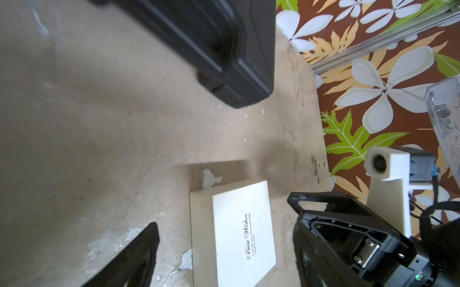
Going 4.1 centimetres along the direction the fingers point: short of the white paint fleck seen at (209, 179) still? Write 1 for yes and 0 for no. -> 1
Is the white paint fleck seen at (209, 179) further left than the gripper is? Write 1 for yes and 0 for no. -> 1
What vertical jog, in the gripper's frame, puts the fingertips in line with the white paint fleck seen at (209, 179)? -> down: 3.2 centimetres
